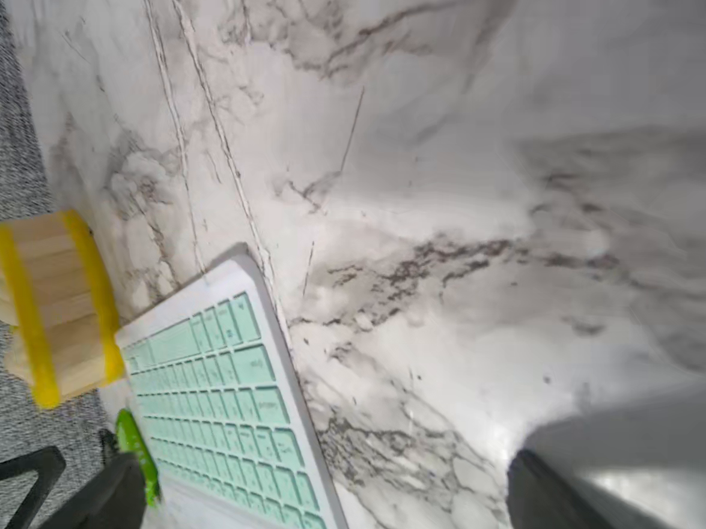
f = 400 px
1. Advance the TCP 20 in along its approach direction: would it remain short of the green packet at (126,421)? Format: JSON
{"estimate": false}
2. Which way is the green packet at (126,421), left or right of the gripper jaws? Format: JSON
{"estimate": "left"}
